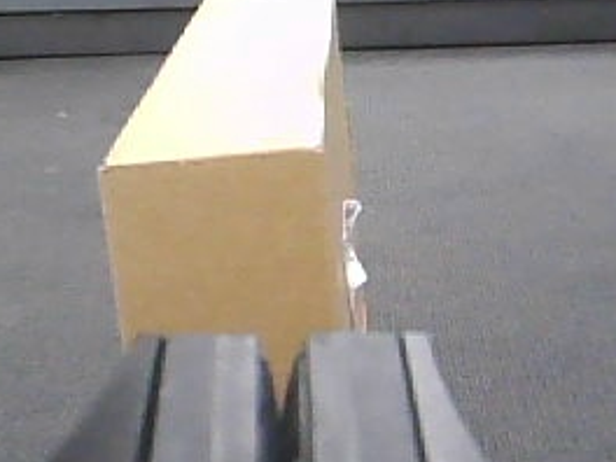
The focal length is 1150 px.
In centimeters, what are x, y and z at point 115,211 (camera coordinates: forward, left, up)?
(22.4, 3.8, 0.4)

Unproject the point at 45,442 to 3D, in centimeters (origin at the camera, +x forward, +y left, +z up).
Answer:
(44.6, 9.9, -7.9)

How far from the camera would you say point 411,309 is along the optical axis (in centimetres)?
54.1

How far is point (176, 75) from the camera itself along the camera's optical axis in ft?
0.959

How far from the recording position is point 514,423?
0.452 metres

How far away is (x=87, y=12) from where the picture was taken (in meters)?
0.978

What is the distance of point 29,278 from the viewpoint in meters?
0.581

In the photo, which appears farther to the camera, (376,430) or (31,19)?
(31,19)

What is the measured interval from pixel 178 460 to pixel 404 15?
0.903m

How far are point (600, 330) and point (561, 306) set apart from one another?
2.7 centimetres

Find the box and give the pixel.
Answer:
[234, 169]

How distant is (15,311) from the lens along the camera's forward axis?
21.55 inches

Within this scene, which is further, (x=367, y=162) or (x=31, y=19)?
(x=31, y=19)

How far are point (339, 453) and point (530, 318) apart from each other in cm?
44.7

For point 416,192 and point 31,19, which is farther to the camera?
point 31,19

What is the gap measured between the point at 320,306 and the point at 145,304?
3.5 cm

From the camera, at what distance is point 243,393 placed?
9.8 cm

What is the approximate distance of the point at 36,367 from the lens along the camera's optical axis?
0.499 m
